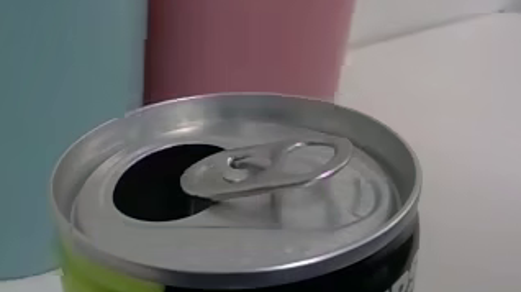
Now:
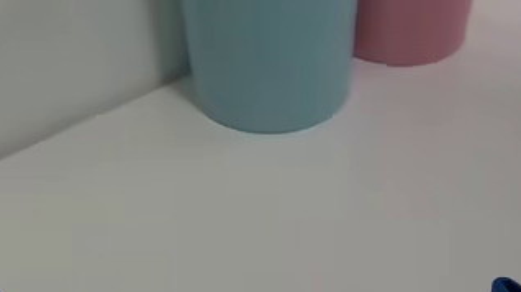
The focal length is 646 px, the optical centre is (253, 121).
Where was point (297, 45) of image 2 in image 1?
[5, 128]
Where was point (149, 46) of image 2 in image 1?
out of view
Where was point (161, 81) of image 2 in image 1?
out of view
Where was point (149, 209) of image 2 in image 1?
out of view
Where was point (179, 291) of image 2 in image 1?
out of view
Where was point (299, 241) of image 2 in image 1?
out of view
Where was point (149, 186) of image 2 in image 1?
out of view
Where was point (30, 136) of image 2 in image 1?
out of view
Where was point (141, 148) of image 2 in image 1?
out of view
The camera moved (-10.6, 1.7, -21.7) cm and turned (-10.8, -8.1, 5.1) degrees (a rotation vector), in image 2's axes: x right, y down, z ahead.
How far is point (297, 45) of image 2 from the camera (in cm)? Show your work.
In image 1: (5, 128)
Lens distortion: small
With the camera's turn undone = (5, 128) rotated by (10.8, 8.1, -5.1) degrees = (99, 25)
Shift in x = 99 − 297 = -198 px
Pixels from centre = 99 − 253 = -154 px
Depth = (focal length × move right − pixels from centre × move ahead) ÷ shift = (646 × (-10.6) − (-154) × (-21.7)) ÷ (-198) = (-6847.6 − 3341.8) ÷ (-198) = -10189.4 ÷ (-198) = 51.5 cm
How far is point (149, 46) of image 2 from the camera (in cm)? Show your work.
In image 1: out of view, so can't triangulate
Estimated depth ≈ 60.9 cm
